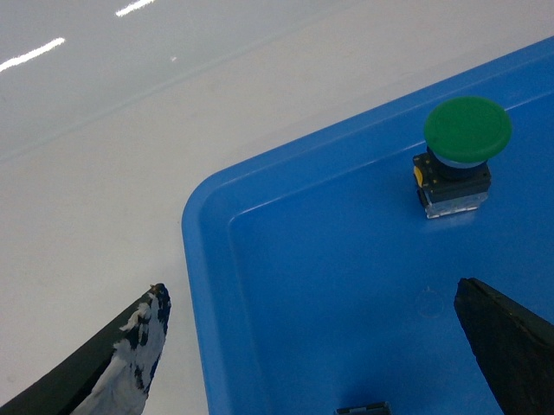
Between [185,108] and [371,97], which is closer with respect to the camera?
[371,97]

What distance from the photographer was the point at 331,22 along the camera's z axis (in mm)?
345

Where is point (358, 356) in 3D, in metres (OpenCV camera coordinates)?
(0.044, 0.083, 0.204)

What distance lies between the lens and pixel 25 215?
332mm

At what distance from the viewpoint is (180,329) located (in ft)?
0.787

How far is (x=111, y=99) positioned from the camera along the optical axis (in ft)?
1.252

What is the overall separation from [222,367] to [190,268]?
0.064 m

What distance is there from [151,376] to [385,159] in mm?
215

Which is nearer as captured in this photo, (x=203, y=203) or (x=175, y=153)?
(x=203, y=203)

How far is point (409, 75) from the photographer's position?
11.43 inches

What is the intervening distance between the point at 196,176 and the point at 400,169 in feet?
0.541

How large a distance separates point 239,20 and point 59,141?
23.1cm

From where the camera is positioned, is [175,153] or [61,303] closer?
[61,303]

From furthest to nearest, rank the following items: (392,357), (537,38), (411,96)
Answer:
(537,38) → (411,96) → (392,357)

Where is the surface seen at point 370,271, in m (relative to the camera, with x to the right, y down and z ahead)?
(0.056, 0.035, 0.224)

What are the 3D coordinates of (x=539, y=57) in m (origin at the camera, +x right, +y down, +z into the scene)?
(0.170, -0.106, 0.230)

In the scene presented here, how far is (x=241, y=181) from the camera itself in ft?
0.814

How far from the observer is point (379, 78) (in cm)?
29.7

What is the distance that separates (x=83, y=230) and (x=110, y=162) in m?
0.073

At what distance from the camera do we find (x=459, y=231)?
0.219 m

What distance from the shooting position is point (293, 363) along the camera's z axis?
21.2cm

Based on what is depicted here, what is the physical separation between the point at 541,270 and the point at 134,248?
0.923 feet

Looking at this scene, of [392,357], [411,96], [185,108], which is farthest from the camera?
[185,108]
